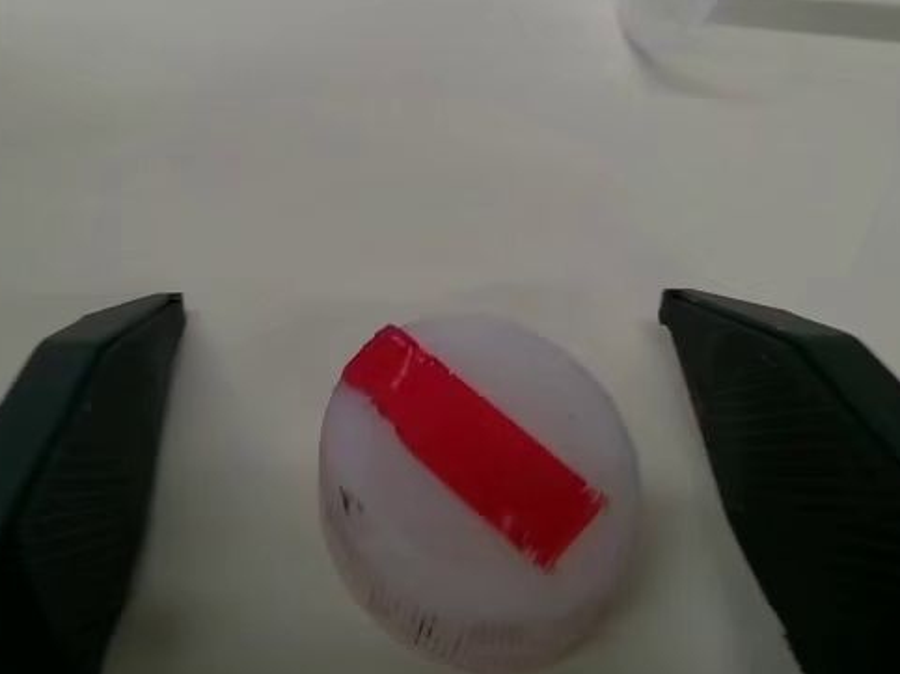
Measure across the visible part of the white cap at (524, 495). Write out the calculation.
Real size ≈ 3.4 cm
Edges: (321, 495), (638, 495)
Size in pixels = 638 - 321 = 317 px
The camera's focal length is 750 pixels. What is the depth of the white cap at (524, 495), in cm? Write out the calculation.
Depth = focal length · real size / size in pixels = 750 · 3.4 / 317 = 8.0 cm
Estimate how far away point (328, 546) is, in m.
0.09
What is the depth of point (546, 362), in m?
0.08
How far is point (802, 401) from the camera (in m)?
0.07
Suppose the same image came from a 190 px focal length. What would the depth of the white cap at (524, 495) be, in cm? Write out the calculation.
Depth = focal length · real size / size in pixels = 190 · 3.4 / 317 = 2.0 cm
